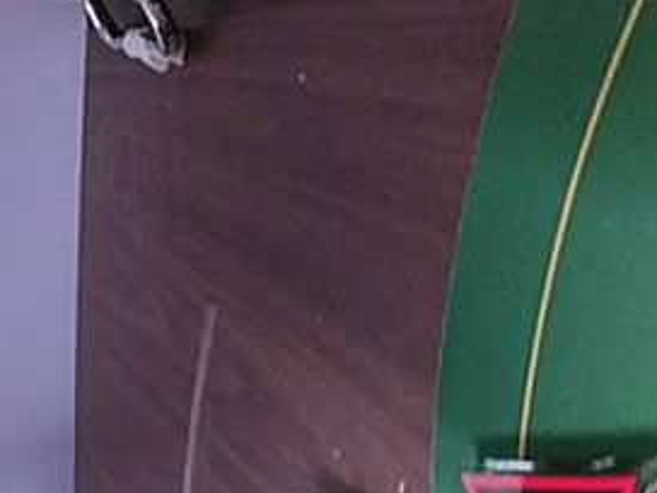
Input: how far away is the point at (431, 351) from the camera in this shot
[centimeters]
Output: 25.2
Input: what is the distance from camera to the point at (300, 117) minus the distance to the point at (643, 399)
[centimeters]
Output: 12.6
Input: closer one? the point at (621, 366) / the point at (35, 424)
Output: point at (621, 366)
Input: At what distance from the camera does the point at (605, 366) appear in centimeters?
Output: 19.3
Input: Please tell me the depth of the point at (542, 484) as seen from the camera. [centimeters]
Output: 19.6
